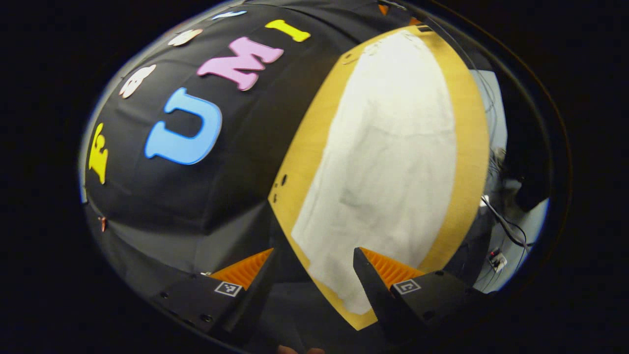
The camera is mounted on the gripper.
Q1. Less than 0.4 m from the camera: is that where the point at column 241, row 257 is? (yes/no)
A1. No.

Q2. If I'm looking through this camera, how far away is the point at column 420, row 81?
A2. 0.201 m.

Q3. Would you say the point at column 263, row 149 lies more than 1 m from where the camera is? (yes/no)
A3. No.

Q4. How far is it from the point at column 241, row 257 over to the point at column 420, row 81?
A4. 0.874 m.

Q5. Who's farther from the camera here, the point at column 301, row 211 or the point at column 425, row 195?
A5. The point at column 301, row 211.

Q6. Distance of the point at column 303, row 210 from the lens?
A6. 0.389 m.

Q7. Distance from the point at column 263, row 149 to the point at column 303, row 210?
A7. 0.417 m.

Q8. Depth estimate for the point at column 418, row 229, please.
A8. 0.149 m.

